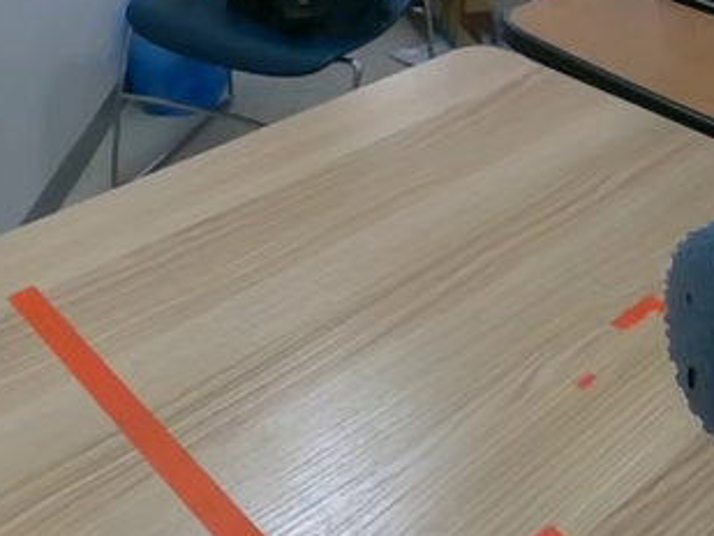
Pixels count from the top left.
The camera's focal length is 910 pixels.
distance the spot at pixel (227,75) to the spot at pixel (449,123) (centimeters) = 117.4
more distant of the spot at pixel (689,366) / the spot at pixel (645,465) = spot at pixel (645,465)
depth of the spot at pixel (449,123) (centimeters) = 72.7
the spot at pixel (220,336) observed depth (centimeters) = 53.0
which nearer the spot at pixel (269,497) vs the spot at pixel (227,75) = spot at pixel (269,497)
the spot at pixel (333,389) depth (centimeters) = 50.9
